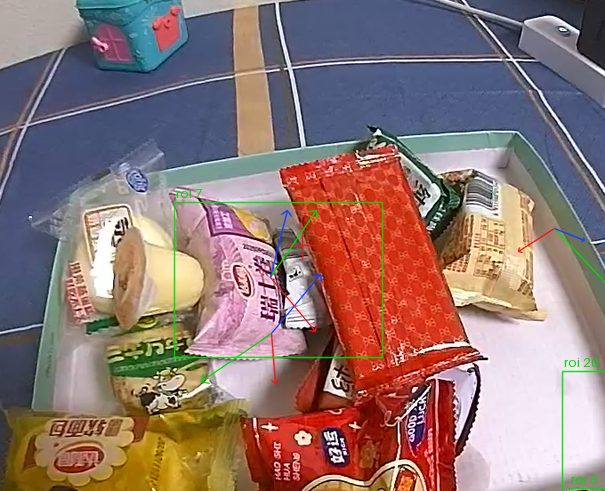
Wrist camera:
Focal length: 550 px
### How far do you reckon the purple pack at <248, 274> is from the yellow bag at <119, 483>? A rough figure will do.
12 cm

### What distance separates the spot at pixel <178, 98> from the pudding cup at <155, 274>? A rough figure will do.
25 cm

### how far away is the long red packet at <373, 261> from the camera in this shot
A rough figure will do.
25 cm

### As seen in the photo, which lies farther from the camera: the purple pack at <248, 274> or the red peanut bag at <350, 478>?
the purple pack

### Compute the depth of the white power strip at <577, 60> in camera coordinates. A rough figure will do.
42 cm

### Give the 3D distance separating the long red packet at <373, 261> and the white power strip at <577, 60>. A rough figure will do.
33 cm

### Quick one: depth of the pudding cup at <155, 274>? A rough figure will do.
25 cm

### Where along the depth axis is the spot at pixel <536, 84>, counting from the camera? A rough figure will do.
44 cm

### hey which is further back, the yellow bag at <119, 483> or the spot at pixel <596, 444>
the spot at pixel <596, 444>

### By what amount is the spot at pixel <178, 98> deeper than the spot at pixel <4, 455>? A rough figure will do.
20 cm

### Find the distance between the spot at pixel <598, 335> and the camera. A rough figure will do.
26 cm

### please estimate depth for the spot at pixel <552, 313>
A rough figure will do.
28 cm

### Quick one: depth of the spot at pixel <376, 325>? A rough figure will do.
23 cm

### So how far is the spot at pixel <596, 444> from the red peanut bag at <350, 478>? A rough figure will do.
13 cm

